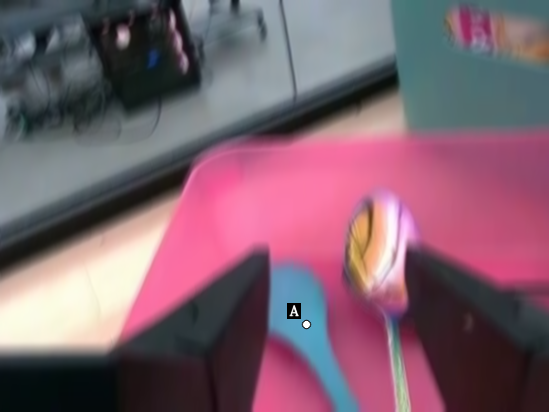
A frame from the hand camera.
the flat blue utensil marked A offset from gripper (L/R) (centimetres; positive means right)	-0.6
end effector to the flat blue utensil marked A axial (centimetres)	5.0
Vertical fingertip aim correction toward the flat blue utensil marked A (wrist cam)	down
